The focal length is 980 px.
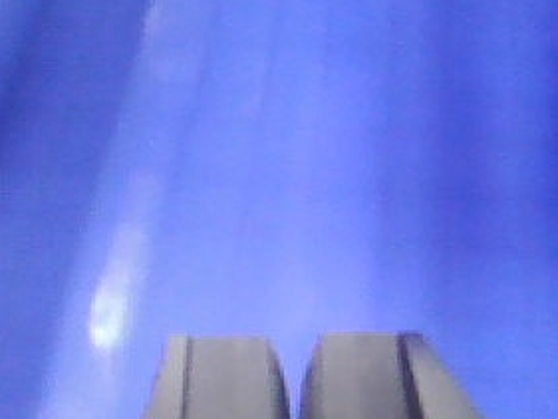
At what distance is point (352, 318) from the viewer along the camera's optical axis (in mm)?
409

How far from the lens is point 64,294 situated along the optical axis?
1.366 feet

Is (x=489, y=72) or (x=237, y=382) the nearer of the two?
(x=237, y=382)

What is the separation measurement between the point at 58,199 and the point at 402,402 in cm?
36.6

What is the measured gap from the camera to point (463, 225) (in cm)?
43.8

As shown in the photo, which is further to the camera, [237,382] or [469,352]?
[469,352]

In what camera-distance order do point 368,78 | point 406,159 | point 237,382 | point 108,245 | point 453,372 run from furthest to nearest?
point 368,78, point 406,159, point 108,245, point 453,372, point 237,382

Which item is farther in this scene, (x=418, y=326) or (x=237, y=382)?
(x=418, y=326)

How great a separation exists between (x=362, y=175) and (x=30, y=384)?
0.17 meters

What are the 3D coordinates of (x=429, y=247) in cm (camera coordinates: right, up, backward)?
(6.6, -1.6, -43.1)

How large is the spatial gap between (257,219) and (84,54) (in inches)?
5.46

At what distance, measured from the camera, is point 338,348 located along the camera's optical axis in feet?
0.35

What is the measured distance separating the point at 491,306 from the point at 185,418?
332 millimetres

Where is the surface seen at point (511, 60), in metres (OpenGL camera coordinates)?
(0.119, 0.076, -0.499)

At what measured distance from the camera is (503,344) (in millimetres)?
402

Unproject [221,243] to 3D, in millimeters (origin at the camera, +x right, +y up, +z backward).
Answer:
(-25, -15, -433)

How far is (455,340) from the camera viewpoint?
1.322 feet

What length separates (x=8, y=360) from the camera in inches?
15.66

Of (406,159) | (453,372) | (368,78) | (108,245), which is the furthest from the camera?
(368,78)

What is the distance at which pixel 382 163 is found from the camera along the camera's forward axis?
18.11 inches

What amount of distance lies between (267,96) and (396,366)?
1.277 ft

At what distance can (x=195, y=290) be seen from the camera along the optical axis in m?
0.42

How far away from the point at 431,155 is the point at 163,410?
1.239ft
